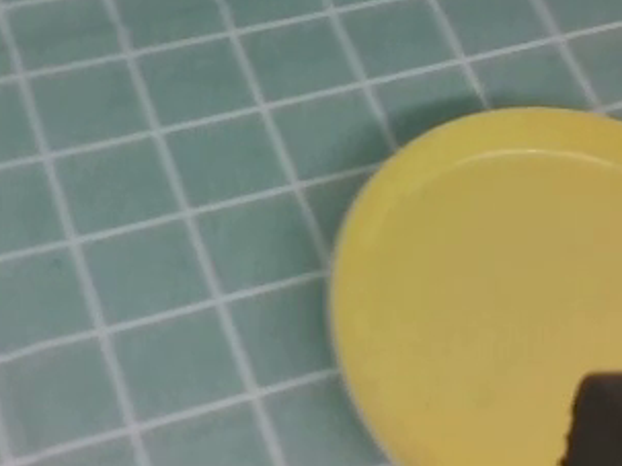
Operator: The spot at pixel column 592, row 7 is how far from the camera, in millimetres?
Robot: 625 mm
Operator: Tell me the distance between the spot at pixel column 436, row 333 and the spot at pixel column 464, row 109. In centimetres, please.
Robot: 12.1 cm
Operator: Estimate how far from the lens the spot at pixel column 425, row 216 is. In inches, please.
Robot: 21.4 in
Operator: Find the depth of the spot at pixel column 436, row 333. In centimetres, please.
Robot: 51.7 cm
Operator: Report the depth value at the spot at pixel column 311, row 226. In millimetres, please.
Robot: 545 mm
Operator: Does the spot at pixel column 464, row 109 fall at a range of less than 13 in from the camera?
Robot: nope
